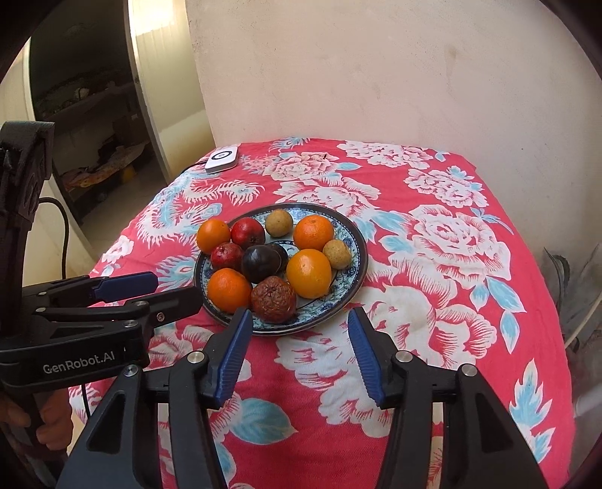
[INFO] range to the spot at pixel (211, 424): 4 in
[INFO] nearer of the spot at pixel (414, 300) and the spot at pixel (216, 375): the spot at pixel (216, 375)
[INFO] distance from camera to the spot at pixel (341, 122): 16 in
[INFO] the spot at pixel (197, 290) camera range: 5 in
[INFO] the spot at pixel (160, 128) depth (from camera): 45 in
